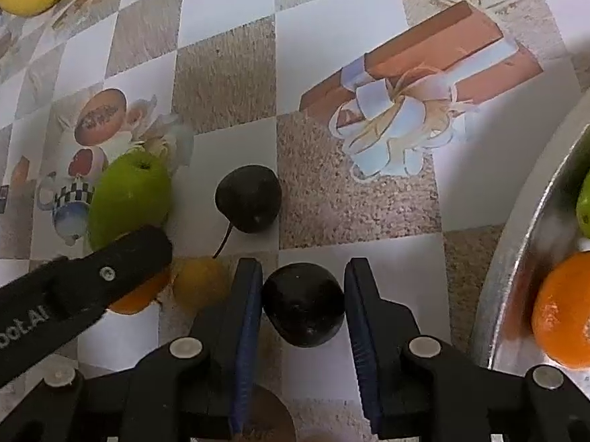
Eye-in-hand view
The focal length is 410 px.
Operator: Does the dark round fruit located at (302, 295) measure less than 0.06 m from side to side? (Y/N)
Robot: Y
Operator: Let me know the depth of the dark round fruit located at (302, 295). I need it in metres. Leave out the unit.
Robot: 0.116
